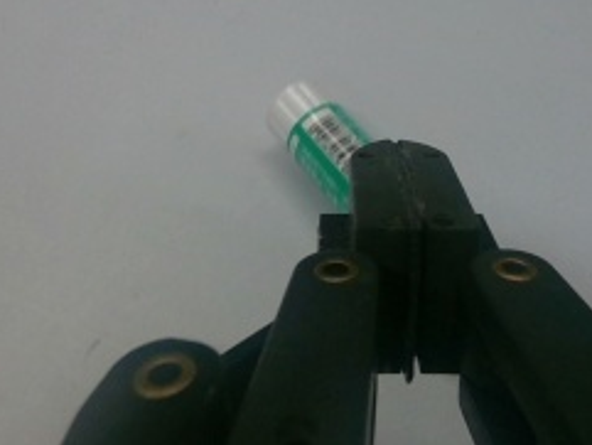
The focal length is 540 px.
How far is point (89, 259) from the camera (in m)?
0.180
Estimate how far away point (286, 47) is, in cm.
23.1
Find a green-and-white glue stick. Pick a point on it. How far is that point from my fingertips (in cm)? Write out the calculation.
Where the fingertips would meet: at (390, 185), depth ≈ 11.2 cm
Green-and-white glue stick: at (310, 121), depth ≈ 17.4 cm
Ahead = object depth − fingertip depth = 17.4 − 11.2 = 6.2 cm
Right of the fingertips ≈ -2.1 cm
Down from the fingertips ≈ -1.7 cm
Straight-line distance = √(ahead² + right² + down²) = √(6.2² + (-2.1)² + (-1.7)²) = 6.8 cm
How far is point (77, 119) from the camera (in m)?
0.215
